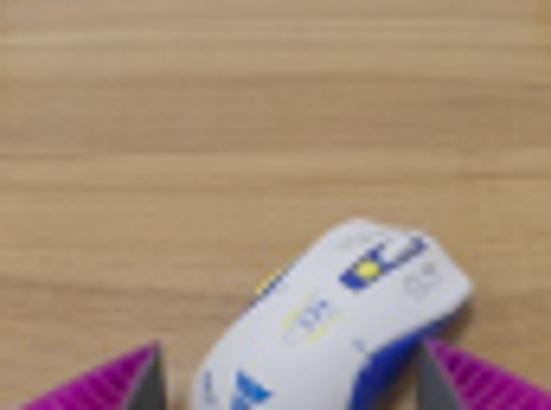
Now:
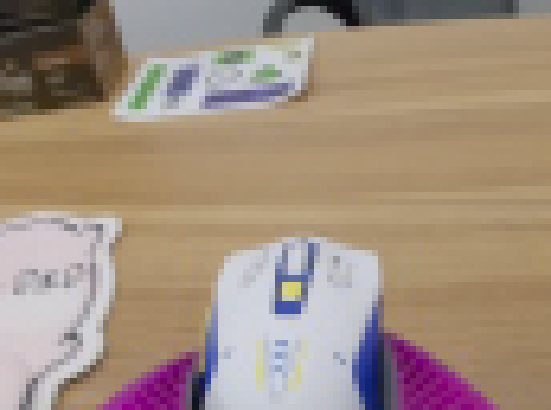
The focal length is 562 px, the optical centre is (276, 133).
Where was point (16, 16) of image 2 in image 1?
out of view
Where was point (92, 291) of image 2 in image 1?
out of view
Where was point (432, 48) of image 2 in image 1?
out of view
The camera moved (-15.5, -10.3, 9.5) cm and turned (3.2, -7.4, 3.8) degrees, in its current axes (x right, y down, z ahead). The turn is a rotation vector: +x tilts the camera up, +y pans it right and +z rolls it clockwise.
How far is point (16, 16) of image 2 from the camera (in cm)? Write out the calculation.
In image 1: out of view, so can't triangulate
Depth ~ 56.4 cm
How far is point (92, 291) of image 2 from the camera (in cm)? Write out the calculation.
In image 1: out of view, so can't triangulate
Depth ~ 35.4 cm
